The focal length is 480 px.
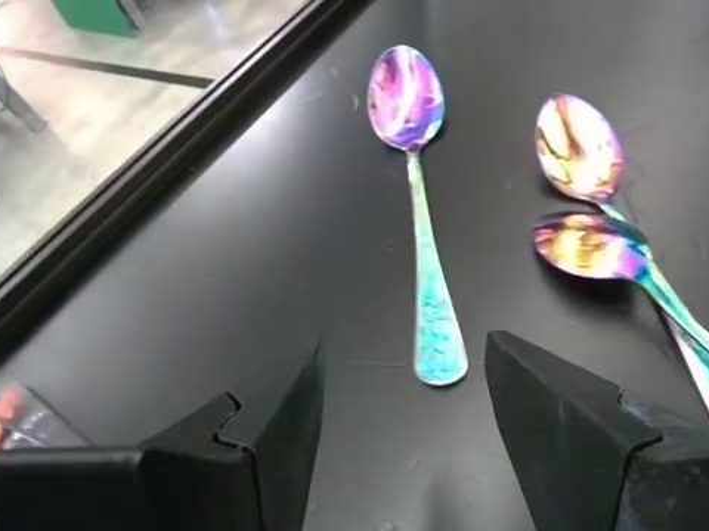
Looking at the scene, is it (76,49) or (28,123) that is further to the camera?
(76,49)

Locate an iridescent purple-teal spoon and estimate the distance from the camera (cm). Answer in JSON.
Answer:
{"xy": [418, 221], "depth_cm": 23.3}

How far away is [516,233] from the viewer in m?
0.213

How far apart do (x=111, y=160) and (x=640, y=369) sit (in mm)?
2060

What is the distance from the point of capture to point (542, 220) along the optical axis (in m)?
0.211

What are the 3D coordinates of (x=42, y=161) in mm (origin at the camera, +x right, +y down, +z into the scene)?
(-1323, -441, 2035)

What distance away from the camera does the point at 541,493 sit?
81 millimetres

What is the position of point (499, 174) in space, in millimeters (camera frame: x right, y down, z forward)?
(72, -45, 237)

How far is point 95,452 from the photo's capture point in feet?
0.117

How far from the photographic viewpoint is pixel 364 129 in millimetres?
291

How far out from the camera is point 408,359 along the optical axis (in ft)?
0.630

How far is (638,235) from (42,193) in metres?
2.177

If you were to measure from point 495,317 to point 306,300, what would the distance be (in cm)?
8.6

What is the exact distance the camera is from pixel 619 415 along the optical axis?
0.215 feet

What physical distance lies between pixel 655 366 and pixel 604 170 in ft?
0.284

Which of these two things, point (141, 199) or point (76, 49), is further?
point (76, 49)

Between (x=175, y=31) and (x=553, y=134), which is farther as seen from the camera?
(x=175, y=31)

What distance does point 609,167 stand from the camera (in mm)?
204
